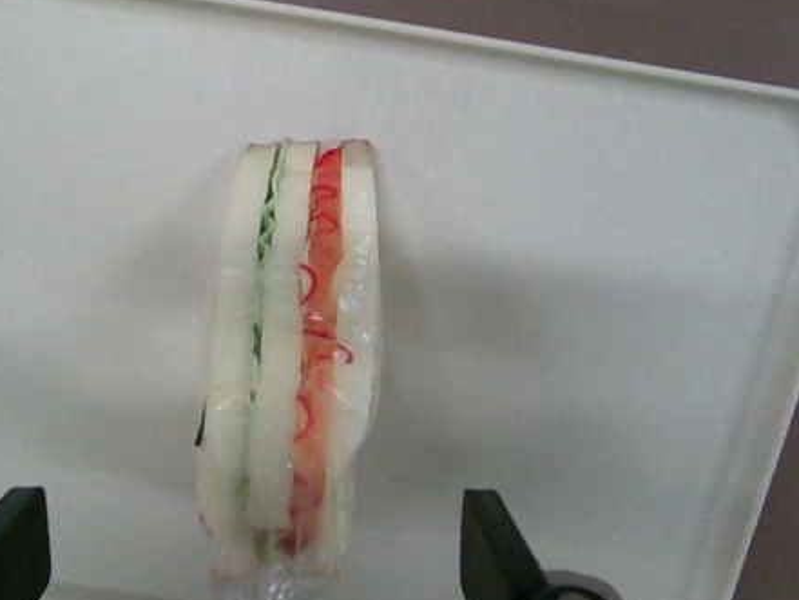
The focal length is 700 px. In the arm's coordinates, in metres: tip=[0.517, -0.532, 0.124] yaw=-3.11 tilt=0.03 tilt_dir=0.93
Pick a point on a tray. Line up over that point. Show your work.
Tray: pixel (598, 283)
Spot straight below the gripper: (271, 440)
Error right in the image: about 0.121 m
Error up in the image: about 0.027 m
Image right, in the arm's axes = (cos(yaw), sin(yaw)) = (cos(-3.11), sin(-3.11)) = (-1.000, -0.032)
Image up, in the arm's axes = (-sin(yaw), cos(yaw)) = (0.032, -1.000)
Move = error right * image right + error up * image up = 0.121 * (-1.000, -0.032) + 0.027 * (0.032, -1.000) = (-0.120, -0.031) m
Goal = tip + move = (0.517, -0.532) + (-0.120, -0.031) = (0.397, -0.563) m
Length of the move = sqrt((-0.120)^2 + (-0.031)^2) = 0.124 m
Lined up before moving (within 0.02 m)? 0.124 >= 0.02, so no
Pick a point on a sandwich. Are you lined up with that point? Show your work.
Sandwich: pixel (287, 374)
Spot straight below the gripper: (271, 440)
Error right in the image: about 0.005 m
Error up in the image: about 0.016 m
Image right, in the arm's axes = (cos(yaw), sin(yaw)) = (cos(-3.11), sin(-3.11)) = (-1.000, -0.032)
Image up, in the arm's axes = (-sin(yaw), cos(yaw)) = (0.032, -1.000)
Move = error right * image right + error up * image up = 0.005 * (-1.000, -0.032) + 0.016 * (0.032, -1.000) = (-0.004, -0.016) m
Goal = tip + move = (0.517, -0.532) + (-0.004, -0.016) = (0.513, -0.548) m
Length of the move = sqrt((-0.004)^2 + (-0.016)^2) = 0.016 m
Lined up (within 0.02 m)? 0.016 < 0.02, so yes
